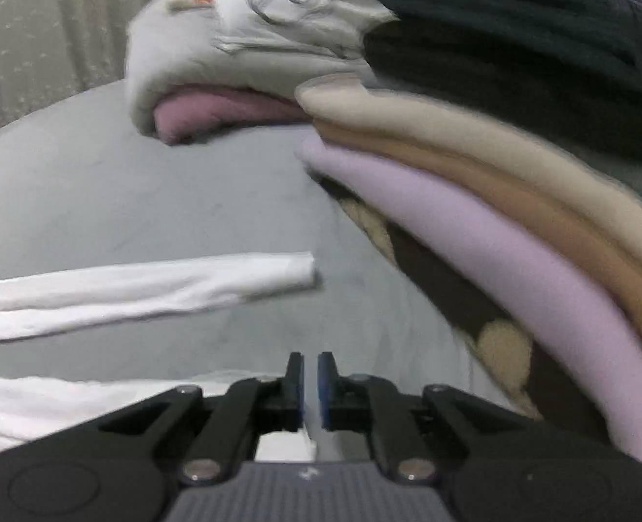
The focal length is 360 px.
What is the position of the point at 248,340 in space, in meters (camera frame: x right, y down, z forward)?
(-0.052, 0.056, 0.251)

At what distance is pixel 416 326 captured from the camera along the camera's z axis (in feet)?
0.84

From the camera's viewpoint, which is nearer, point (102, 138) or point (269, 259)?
point (269, 259)

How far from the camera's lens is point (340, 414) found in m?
0.09

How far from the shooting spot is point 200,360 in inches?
9.35

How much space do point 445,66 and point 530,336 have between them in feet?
0.61

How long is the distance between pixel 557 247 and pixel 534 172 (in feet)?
0.15

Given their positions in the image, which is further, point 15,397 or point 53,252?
point 53,252

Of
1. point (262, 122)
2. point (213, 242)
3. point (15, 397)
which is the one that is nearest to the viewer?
point (15, 397)

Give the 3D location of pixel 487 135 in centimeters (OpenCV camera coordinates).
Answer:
(10.8, -8.2, 20.7)

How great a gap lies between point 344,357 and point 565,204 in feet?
0.56

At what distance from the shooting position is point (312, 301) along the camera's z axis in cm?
27.8

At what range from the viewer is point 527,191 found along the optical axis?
194 mm

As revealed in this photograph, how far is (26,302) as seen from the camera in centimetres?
28.9

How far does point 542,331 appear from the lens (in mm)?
179

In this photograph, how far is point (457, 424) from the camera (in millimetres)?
68

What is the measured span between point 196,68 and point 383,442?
0.57 m

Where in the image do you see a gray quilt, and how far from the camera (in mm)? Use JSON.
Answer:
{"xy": [204, 63], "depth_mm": 479}
